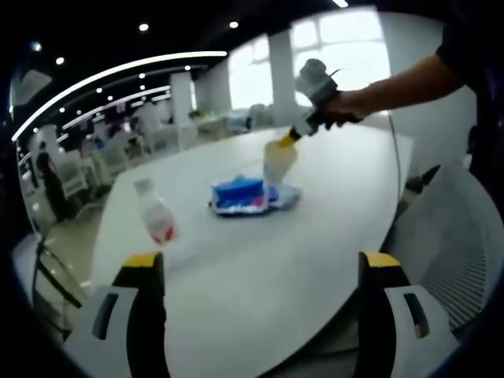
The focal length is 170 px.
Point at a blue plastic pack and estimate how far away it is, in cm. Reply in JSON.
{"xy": [246, 196], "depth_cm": 42.2}
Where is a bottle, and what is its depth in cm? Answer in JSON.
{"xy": [158, 216], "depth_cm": 22.6}
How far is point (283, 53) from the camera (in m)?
2.511
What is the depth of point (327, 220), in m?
0.359
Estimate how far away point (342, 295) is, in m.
0.194
